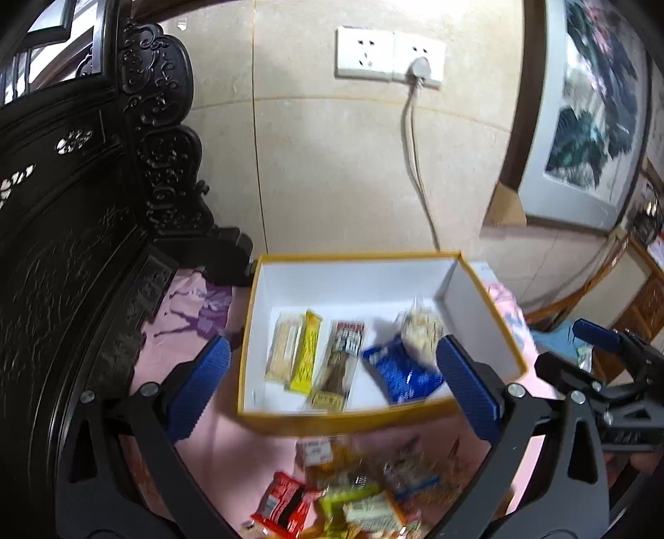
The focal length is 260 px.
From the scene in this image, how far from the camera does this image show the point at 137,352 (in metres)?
0.277

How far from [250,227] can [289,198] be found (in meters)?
0.103

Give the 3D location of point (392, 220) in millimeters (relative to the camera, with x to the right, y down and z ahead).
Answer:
(121, -86, 493)

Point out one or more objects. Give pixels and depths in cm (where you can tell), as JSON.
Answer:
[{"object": "yellow bar", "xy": [307, 357], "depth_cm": 34.2}, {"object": "blue packet", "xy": [403, 373], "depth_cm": 30.9}, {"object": "beige bar", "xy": [284, 348], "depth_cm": 34.1}, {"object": "brown striped packet", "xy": [342, 357], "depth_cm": 34.4}, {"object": "blurred clear bag", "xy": [419, 328]}, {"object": "socket", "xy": [390, 54], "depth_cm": 28.5}]

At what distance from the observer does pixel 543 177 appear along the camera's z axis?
1.252 feet

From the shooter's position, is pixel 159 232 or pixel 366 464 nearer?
pixel 366 464

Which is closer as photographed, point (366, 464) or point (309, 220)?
point (366, 464)

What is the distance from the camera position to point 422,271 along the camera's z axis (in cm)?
40.4

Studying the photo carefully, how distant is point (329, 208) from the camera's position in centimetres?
47.2

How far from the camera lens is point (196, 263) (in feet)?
1.417

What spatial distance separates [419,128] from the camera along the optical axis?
1.225ft

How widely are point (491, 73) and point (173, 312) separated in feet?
2.394

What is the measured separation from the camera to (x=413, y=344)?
29.7cm

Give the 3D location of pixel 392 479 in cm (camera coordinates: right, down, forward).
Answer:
(7.1, 25.2, 21.3)

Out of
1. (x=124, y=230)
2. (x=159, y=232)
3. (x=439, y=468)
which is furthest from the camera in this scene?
(x=159, y=232)

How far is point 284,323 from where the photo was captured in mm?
389

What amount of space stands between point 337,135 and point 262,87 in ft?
0.489

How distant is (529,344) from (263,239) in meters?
0.585
